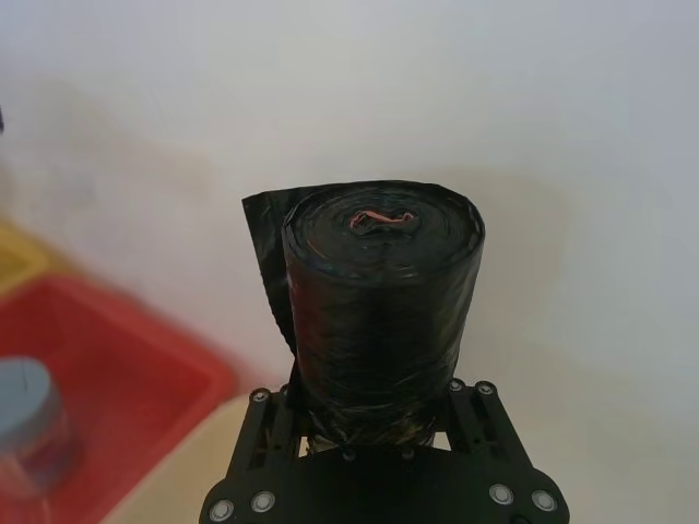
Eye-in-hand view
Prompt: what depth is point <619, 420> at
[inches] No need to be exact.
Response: Approx. 7 in

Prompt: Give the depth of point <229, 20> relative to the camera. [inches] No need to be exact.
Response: Approx. 7 in

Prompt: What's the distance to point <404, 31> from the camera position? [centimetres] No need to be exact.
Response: Approx. 14 cm

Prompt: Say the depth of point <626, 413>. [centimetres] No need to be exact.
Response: Approx. 17 cm

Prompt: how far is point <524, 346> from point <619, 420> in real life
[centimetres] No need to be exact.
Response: Approx. 5 cm

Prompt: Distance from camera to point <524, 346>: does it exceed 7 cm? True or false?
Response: True

